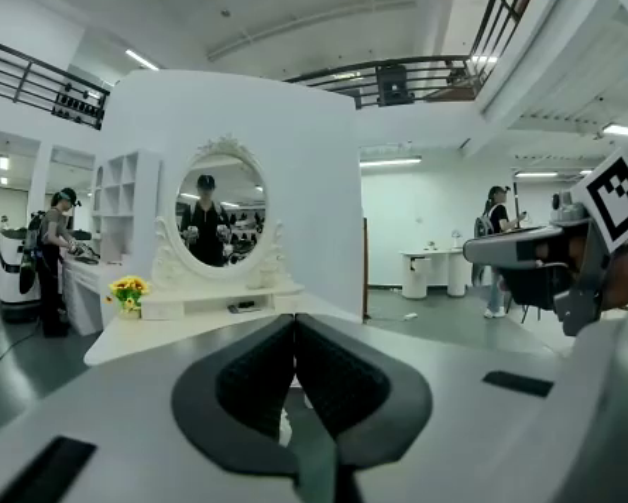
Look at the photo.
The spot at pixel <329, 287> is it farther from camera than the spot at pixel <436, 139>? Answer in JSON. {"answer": false}
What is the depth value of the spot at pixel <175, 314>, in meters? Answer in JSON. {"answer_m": 0.77}
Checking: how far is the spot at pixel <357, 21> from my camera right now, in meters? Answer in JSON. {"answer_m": 3.12}
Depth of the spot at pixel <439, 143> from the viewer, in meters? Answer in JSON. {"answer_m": 3.03}
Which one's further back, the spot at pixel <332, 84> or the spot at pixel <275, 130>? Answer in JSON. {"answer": "spot at pixel <332, 84>"}
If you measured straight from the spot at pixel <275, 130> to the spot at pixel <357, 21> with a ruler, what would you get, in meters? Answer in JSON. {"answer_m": 4.76}
